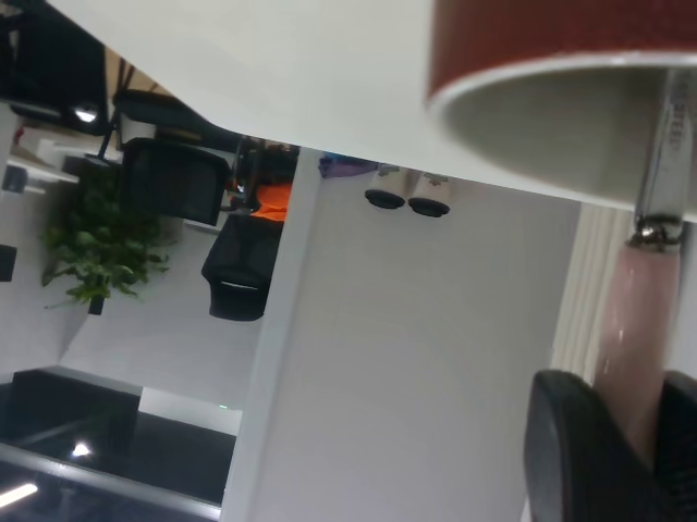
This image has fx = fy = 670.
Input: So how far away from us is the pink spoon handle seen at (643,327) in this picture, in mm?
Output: ~109 mm
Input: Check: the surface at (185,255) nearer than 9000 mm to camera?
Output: yes
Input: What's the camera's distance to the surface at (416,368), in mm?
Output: ~1564 mm
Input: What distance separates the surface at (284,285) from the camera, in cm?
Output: ~165.1 cm
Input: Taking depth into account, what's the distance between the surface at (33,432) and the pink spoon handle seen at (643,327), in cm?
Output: ~652.1 cm
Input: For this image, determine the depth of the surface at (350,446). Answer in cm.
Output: ~157.7 cm
